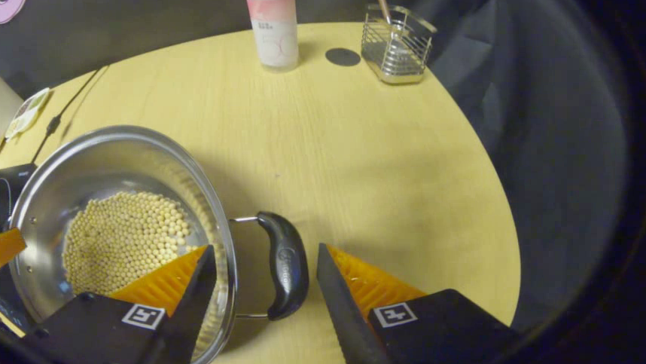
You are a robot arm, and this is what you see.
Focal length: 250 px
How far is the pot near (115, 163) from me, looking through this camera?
about 0.175 m

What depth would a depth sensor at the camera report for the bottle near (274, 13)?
about 0.217 m

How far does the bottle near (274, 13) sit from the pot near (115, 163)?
about 0.268 m

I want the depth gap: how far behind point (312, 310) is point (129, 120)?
about 0.070 m

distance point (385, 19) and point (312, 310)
about 0.397 m

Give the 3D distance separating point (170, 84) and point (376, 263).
about 0.388 m

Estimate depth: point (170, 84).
about 0.290 m

